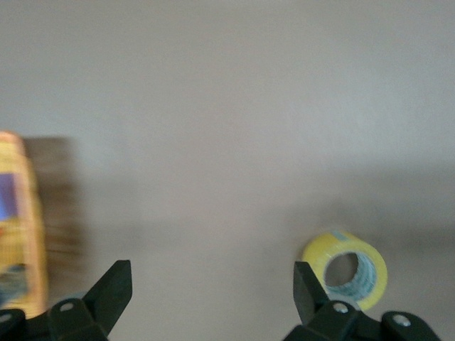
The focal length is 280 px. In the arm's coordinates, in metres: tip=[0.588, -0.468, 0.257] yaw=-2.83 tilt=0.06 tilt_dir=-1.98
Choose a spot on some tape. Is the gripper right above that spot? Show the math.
Tape: pixel (346, 270)
Going straight down, the gripper lands at: (216, 207)
Gap right in the picture: about 0.203 m
Gap up in the picture: about -0.105 m
Picture right, in the arm's axes = (cos(yaw), sin(yaw)) = (cos(-2.83), sin(-2.83)) = (-0.952, -0.307)
Picture up, in the arm's axes = (-sin(yaw), cos(yaw)) = (0.307, -0.952)
Move = gap right * picture right + gap up * picture up = 0.203 * (-0.952, -0.307) + (-0.105) * (0.307, -0.952) = (-0.225, 0.038) m
Goal = tip + move = (0.588, -0.468) + (-0.225, 0.038) = (0.363, -0.430) m
Distance to move = sqrt((-0.225)^2 + 0.038^2) = 0.228 m
Lined up (within 0.02 m)? 0.228 >= 0.02, so no
